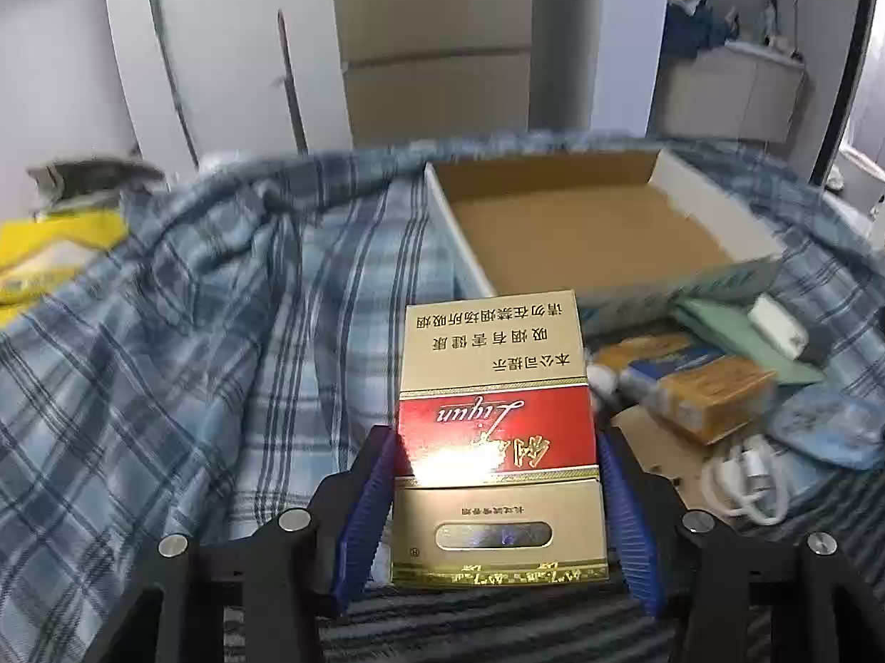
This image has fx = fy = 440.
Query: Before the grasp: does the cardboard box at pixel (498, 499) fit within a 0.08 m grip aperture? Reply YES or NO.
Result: YES
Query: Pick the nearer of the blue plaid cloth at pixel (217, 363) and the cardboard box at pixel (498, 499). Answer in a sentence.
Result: Between the blue plaid cloth at pixel (217, 363) and the cardboard box at pixel (498, 499), the lens is nearest to the cardboard box.
